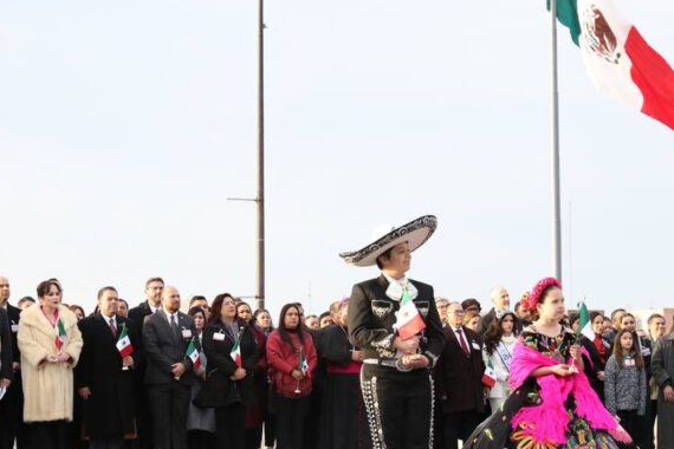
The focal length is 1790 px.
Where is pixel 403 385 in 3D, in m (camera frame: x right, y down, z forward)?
(0.48, 1.15, 12.77)

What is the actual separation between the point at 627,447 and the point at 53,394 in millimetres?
8083

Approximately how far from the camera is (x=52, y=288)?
1948 centimetres

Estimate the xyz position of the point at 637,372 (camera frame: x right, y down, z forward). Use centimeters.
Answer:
(367, 181, 2177)

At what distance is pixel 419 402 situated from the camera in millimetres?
12842

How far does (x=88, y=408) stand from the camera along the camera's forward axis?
1963cm

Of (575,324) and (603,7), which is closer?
(575,324)

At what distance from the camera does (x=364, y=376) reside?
1292 centimetres

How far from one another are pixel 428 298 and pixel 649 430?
9.93 metres

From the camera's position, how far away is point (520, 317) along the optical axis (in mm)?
21199

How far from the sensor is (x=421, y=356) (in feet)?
41.7

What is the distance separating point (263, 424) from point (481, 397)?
3109mm

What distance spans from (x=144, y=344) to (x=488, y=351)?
13.6 feet

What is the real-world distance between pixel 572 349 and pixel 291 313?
853 cm

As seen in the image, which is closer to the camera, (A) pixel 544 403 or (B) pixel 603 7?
(A) pixel 544 403

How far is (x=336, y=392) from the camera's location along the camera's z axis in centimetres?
2166

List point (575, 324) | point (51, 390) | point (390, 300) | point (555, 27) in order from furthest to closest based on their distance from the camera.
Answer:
point (555, 27) > point (51, 390) > point (575, 324) > point (390, 300)

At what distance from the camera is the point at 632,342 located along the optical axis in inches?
854

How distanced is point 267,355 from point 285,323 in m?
0.44

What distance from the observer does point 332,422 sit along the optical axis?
21.5 meters

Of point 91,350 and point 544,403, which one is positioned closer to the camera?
point 544,403

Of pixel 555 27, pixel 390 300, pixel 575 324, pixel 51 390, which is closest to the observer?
pixel 390 300

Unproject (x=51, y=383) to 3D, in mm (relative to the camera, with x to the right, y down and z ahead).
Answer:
(-3062, 1706, 19241)
